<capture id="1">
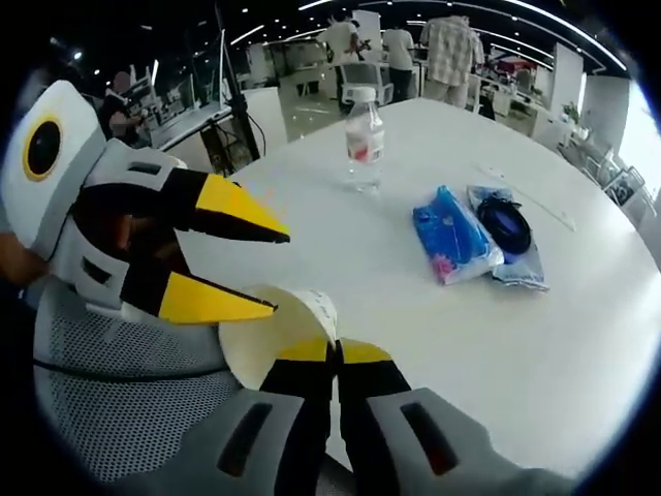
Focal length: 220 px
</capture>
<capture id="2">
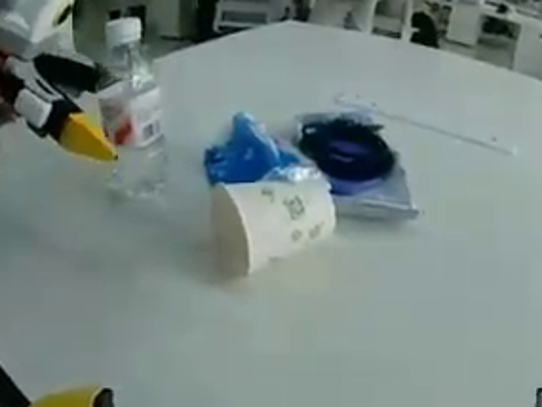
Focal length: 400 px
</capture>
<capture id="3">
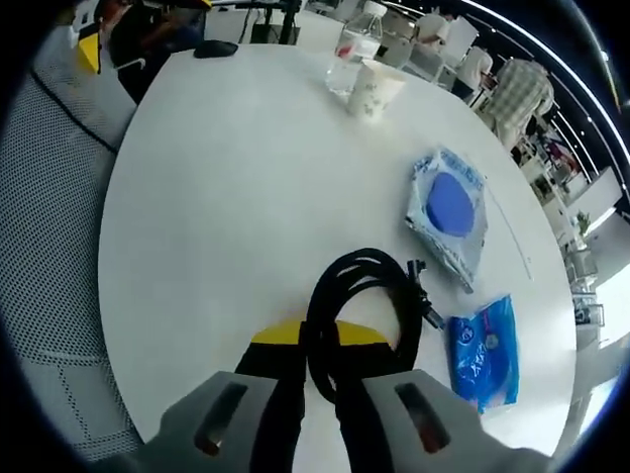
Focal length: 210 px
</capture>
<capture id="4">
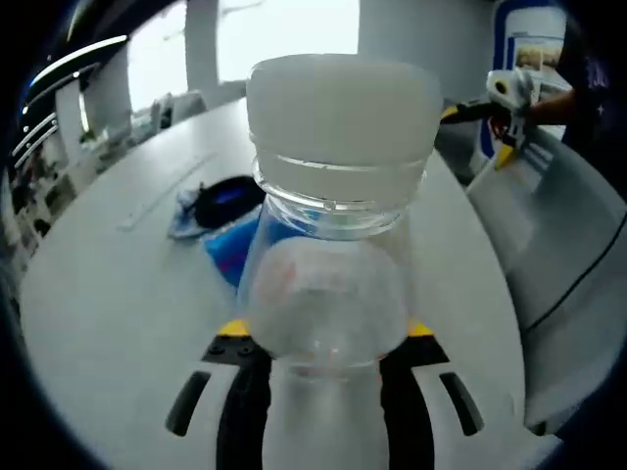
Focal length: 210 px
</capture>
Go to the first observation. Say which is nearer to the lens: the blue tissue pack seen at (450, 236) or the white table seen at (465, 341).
The white table
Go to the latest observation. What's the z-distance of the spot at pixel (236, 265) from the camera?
About 17.5 cm
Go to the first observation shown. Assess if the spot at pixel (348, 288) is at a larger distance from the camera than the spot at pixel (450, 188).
No
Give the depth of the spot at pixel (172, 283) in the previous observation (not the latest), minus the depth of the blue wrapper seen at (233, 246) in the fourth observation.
-5.1 cm
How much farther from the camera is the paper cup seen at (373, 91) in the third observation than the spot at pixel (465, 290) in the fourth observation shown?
2.8 cm
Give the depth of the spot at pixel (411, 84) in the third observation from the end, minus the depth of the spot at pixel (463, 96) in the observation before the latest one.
-113.4 cm
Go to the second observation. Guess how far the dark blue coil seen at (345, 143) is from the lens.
About 45.9 cm
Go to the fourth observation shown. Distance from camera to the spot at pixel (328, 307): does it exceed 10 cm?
No
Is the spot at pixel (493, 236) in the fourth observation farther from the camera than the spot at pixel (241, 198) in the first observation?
Yes
